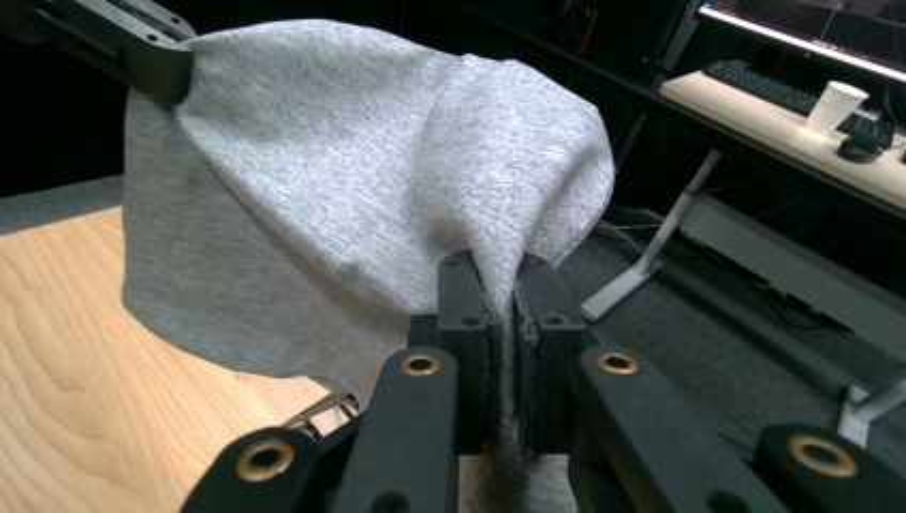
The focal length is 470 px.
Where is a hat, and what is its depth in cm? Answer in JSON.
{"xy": [353, 180], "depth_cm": 16.6}
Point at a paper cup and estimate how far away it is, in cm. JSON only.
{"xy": [838, 105], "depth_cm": 97.4}
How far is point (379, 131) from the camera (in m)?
0.175
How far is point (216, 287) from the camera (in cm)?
18.7
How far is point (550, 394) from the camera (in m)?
0.079
